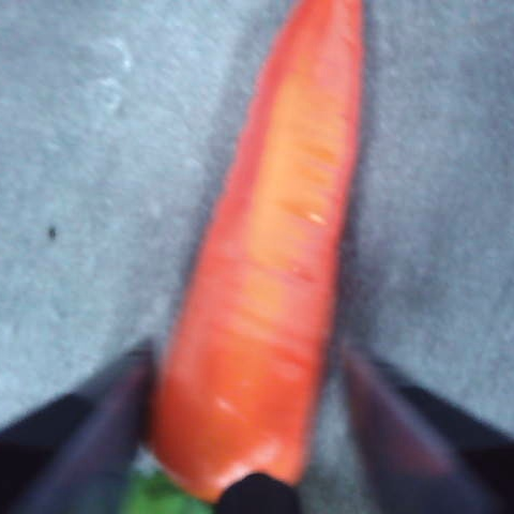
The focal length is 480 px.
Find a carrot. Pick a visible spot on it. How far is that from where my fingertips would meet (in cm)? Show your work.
Where the fingertips would meet: pixel (250, 348), depth: about 13.4 cm
Carrot: pixel (265, 246), depth: about 11.4 cm
Forward = object depth - fingertip depth = 11.4 - 13.4 = -2.0 cm
Right of the fingertips: about 0.4 cm
Down from the fingertips: about -2.8 cm
Straight-line distance = sqrt(forward^2 + right^2 + down^2) = sqrt((-2.0)^2 + 0.4^2 + (-2.8)^2) = 3.5 cm
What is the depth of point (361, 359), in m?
0.118
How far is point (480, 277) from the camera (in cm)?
13.7
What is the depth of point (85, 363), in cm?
12.3
